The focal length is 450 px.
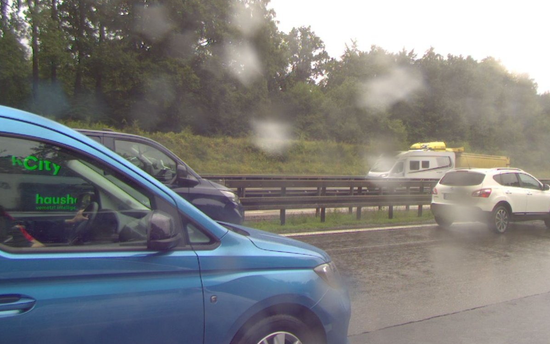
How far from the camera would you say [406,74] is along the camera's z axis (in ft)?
241

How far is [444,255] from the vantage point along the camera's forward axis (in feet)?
37.9

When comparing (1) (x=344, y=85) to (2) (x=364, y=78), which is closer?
(1) (x=344, y=85)

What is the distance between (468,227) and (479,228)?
0.26 meters

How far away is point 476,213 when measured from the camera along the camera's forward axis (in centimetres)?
1113

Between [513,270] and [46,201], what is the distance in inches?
489

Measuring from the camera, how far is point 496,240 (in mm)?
11431

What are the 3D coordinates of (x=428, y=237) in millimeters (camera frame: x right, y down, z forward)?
(3936, 1610, 11798)

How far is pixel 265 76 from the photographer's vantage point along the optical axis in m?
63.5

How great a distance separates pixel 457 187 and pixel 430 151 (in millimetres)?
22033

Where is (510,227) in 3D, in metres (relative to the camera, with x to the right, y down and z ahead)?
(5.99, 1.34, 11.75)

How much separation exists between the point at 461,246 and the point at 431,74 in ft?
228

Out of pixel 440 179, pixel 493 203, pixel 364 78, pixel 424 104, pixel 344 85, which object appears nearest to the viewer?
pixel 493 203

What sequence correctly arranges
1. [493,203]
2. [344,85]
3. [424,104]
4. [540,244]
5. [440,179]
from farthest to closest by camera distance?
1. [424,104]
2. [344,85]
3. [540,244]
4. [440,179]
5. [493,203]

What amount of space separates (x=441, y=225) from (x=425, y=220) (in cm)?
93

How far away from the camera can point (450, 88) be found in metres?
75.2

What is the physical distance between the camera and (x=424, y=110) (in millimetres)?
74633

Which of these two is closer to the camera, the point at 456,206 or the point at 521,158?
the point at 456,206

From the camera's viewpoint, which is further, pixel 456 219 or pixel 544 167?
pixel 544 167

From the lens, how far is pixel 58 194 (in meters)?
2.02

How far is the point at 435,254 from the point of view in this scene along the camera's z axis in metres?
11.8

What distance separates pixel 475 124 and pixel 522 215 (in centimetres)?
7510

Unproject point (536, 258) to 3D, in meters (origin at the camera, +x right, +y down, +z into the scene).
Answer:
(6.96, 2.23, 12.37)
